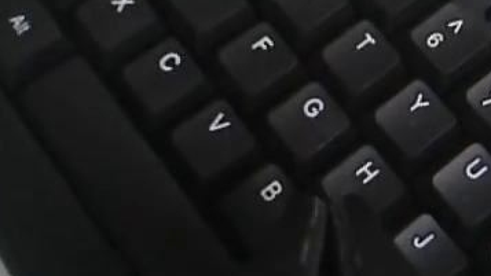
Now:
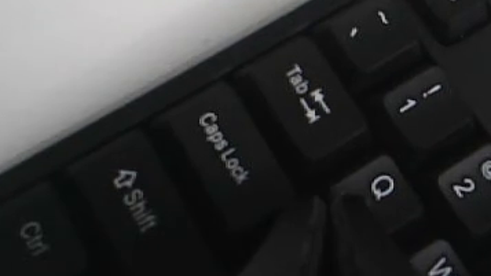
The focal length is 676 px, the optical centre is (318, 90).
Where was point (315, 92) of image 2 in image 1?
out of view
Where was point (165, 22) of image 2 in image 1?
out of view
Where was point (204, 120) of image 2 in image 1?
out of view
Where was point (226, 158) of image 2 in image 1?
out of view
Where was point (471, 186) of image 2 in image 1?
out of view
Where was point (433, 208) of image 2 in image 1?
out of view
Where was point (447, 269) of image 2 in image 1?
out of view
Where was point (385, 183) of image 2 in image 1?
out of view
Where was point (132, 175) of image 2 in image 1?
out of view
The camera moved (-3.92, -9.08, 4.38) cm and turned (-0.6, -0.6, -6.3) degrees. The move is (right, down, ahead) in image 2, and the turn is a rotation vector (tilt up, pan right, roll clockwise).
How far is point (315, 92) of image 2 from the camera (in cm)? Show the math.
In image 1: out of view, so can't triangulate
Depth ≈ 13.5 cm
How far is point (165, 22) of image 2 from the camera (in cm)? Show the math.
In image 1: out of view, so can't triangulate
Depth ≈ 15.8 cm
